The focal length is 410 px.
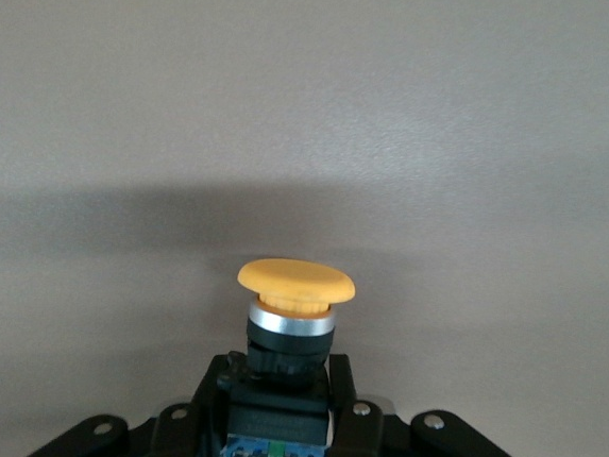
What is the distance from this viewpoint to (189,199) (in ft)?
0.570

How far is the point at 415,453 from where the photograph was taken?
0.105 m

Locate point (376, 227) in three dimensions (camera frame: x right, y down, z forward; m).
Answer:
(0.031, 0.000, 0.176)

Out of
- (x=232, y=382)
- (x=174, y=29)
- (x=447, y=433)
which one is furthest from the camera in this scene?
(x=174, y=29)

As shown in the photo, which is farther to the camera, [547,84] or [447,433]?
[547,84]

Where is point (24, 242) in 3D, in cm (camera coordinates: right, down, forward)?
(-11.9, 0.6, 17.5)

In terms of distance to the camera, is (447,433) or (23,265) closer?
(447,433)

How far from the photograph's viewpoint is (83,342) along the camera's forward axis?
0.590 ft

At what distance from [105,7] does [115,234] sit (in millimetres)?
92

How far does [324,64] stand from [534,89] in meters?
0.088

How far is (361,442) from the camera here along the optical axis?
3.92 inches

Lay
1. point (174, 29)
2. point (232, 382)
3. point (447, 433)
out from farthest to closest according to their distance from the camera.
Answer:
point (174, 29) > point (232, 382) > point (447, 433)

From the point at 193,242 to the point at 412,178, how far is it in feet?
0.318

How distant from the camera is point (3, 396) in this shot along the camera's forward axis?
0.597 feet

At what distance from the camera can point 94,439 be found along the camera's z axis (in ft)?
0.342

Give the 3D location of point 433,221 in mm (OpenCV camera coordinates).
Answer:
(55, -3, 176)

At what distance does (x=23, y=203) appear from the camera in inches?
6.82

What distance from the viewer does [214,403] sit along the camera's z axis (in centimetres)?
12.8

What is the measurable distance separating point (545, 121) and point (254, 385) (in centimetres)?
15.7

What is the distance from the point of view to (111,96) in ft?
0.554

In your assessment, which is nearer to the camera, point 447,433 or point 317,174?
point 447,433

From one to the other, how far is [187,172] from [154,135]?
2.0 cm

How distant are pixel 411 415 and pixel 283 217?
106mm
